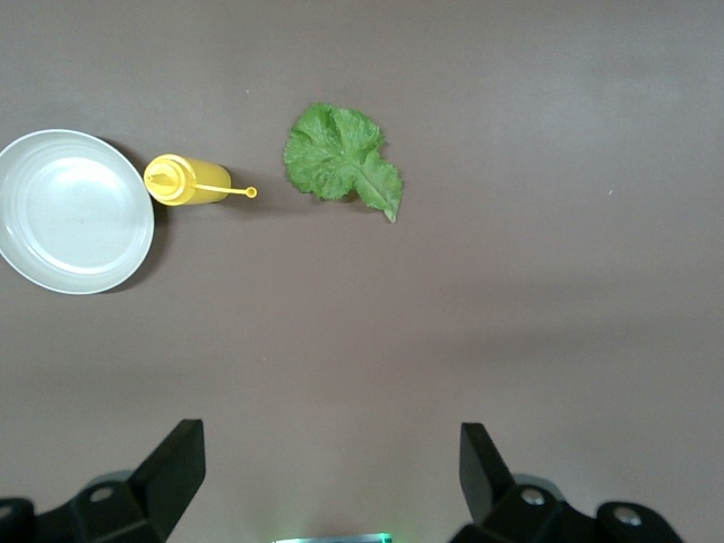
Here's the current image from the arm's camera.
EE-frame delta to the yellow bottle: Left: 16 centimetres, up: 12 centimetres, forward: 25 centimetres.
